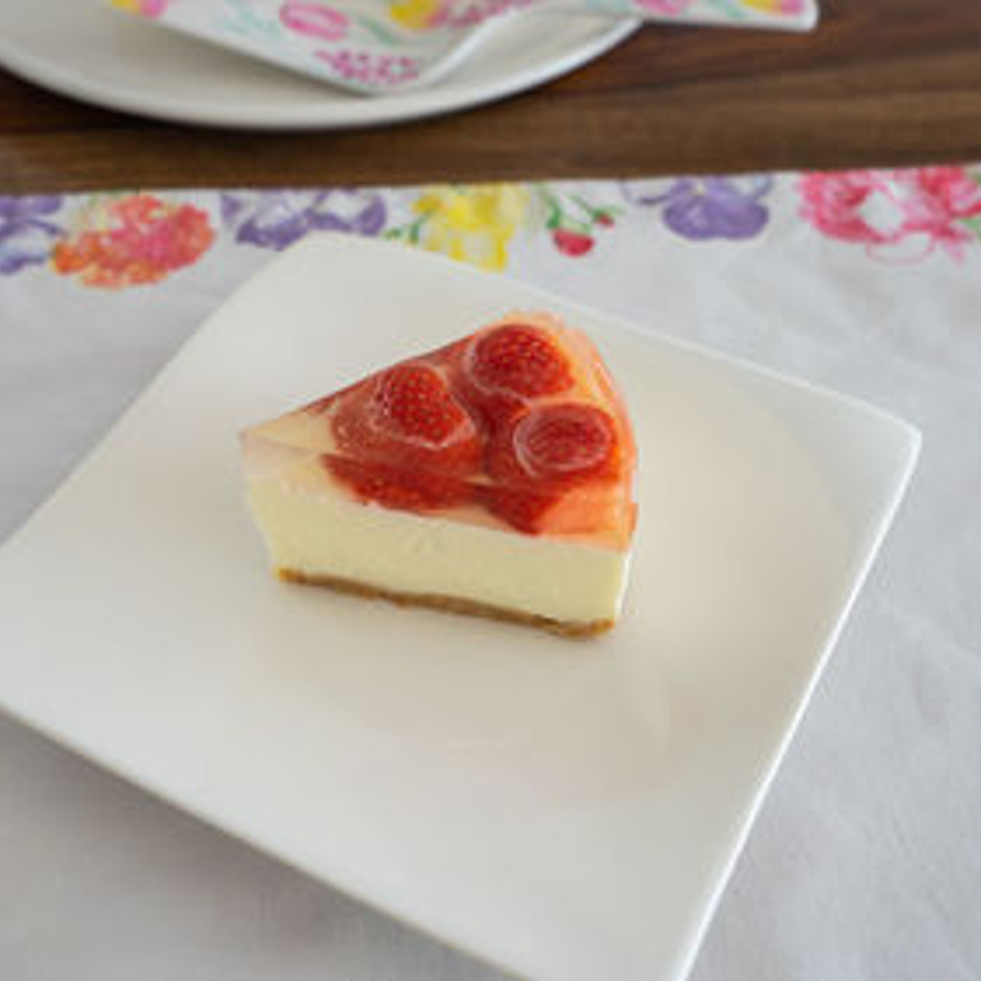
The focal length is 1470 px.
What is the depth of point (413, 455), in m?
0.356
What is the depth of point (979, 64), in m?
0.563
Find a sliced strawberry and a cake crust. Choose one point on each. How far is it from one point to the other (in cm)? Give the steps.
Sliced strawberry: pixel (396, 483), depth ≈ 36.3 cm
Cake crust: pixel (448, 605), depth ≈ 37.7 cm
Gap across the image ≈ 3.4 cm
Depth gap = 37.7 - 36.3 = 1.4 cm
Distance = √(gap across the image² + depth gap²) = √(3.4² + 1.4²) = 3.7 cm
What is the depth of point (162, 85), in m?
0.520
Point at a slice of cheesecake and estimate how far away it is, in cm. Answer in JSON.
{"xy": [459, 480], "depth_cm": 35.8}
